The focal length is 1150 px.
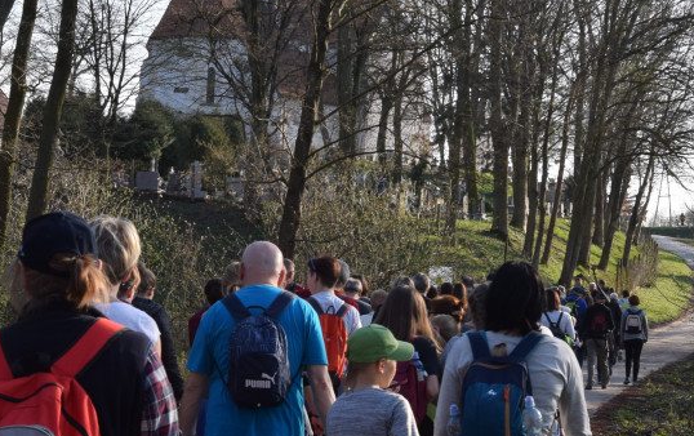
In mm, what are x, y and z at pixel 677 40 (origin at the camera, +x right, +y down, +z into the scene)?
(5959, -3213, 21112)

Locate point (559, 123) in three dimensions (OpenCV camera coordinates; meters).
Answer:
(6.09, -2.74, 33.51)

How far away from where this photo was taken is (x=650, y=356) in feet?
97.8

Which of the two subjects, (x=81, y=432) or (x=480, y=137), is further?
(x=480, y=137)

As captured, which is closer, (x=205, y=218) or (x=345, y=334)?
(x=345, y=334)

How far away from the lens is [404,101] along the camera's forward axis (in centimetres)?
2417

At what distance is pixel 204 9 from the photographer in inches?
704

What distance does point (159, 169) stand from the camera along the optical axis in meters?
45.1

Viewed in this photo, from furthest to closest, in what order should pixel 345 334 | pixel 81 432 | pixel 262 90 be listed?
1. pixel 262 90
2. pixel 345 334
3. pixel 81 432

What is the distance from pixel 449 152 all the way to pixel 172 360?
99.9 feet

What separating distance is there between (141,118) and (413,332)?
116ft

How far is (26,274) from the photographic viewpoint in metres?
3.18

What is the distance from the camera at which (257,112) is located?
21347mm

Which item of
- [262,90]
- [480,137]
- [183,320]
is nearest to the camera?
[183,320]

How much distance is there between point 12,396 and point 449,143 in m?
35.5

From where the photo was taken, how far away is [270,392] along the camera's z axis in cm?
543

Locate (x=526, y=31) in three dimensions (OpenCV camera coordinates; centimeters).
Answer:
(480, -500, 3100)

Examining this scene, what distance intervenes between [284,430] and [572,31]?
99.9ft

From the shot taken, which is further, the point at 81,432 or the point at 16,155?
the point at 16,155

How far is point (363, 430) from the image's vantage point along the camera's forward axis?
5245mm

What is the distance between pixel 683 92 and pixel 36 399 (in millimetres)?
18427

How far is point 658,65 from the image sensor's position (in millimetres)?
27233

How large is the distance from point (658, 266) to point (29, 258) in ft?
198
